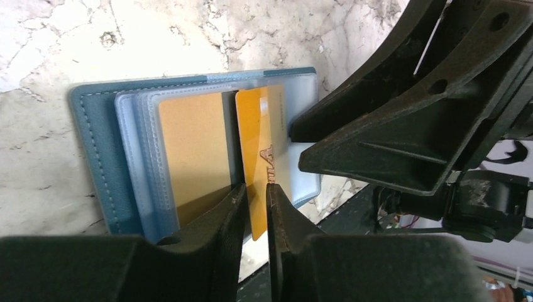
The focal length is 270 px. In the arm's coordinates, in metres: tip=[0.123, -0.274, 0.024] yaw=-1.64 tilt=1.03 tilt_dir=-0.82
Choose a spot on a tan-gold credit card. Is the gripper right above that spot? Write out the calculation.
Tan-gold credit card: at (261, 110)
Spot straight below the gripper: (231, 181)
Error right in the picture ≈ 0.013 m
Error up in the picture ≈ 0.041 m
Picture right, in the arm's axes = (cos(yaw), sin(yaw)) = (cos(-1.64), sin(-1.64)) = (-0.069, -0.998)
Picture up, in the arm's axes = (-sin(yaw), cos(yaw)) = (0.998, -0.069)
Move = error right × picture right + error up × picture up = 0.013 × (-0.069, -0.998) + 0.041 × (0.998, -0.069) = (0.040, -0.016) m
Target = tip + move = (0.123, -0.274) + (0.040, -0.016) = (0.163, -0.290) m
Distance to move = √(0.040² + (-0.016)²) = 0.043 m
Lined up (within 0.02 m)? 0.043 ≥ 0.02, so no
